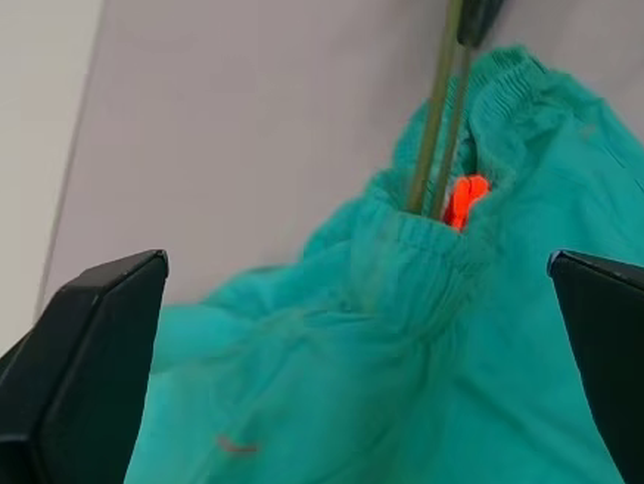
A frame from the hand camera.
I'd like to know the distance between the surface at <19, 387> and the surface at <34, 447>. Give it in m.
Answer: 0.008
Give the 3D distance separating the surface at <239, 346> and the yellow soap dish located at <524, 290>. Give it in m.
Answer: can't see any yellow soap dish
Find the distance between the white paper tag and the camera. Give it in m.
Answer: not in this picture
